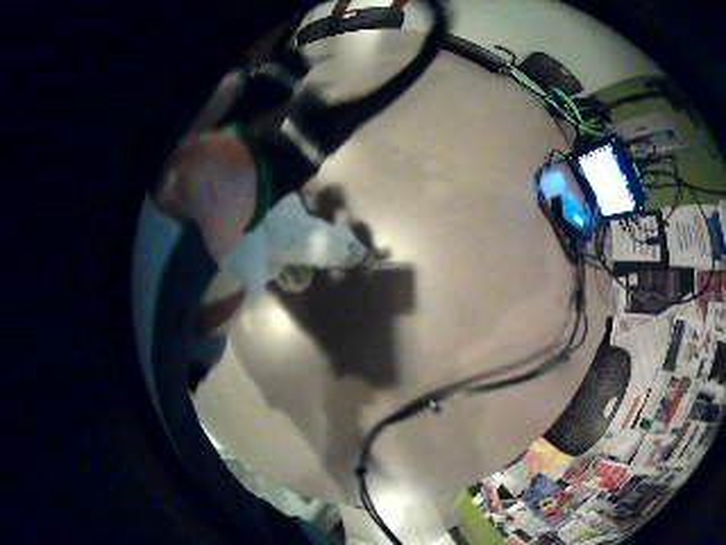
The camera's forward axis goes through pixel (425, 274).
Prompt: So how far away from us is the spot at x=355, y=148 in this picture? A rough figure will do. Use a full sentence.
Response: Relative to the camera, the spot at x=355, y=148 sits at a depth of 126 mm.

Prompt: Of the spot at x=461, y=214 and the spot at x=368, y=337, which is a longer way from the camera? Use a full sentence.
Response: Of the spot at x=461, y=214 and the spot at x=368, y=337, the one sitting further away is the spot at x=461, y=214.

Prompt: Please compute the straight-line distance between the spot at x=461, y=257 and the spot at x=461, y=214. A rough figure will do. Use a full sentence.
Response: The actual distance between the spot at x=461, y=257 and the spot at x=461, y=214 is close to 38 mm.

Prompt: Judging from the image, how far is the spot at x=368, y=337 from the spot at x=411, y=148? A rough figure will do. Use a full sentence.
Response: Measured in 3D, the distance from the spot at x=368, y=337 to the spot at x=411, y=148 is 162 mm.

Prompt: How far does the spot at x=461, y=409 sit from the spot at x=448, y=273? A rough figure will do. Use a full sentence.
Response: The direct distance between the spot at x=448, y=273 and the spot at x=461, y=409 works out to 140 mm.

